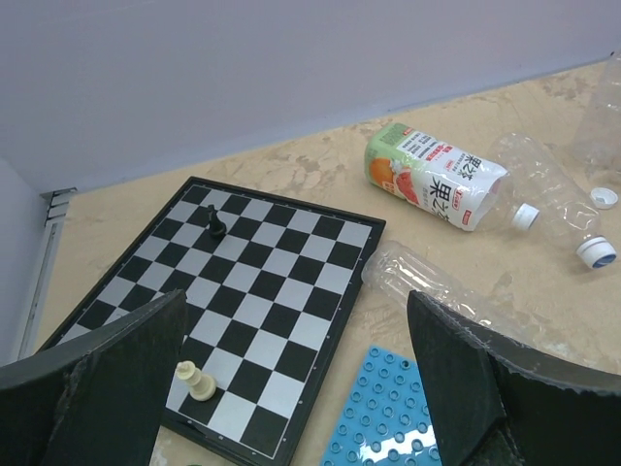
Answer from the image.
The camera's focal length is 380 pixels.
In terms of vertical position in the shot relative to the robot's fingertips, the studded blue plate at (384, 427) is further down.
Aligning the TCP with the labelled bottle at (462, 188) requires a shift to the right.
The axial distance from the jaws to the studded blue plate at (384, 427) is 1.6 cm.
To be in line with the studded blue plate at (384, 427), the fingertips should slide 7.0 cm to the right.
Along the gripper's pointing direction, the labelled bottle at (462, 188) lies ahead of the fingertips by 25.7 cm.
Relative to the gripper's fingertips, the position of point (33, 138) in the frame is higher.
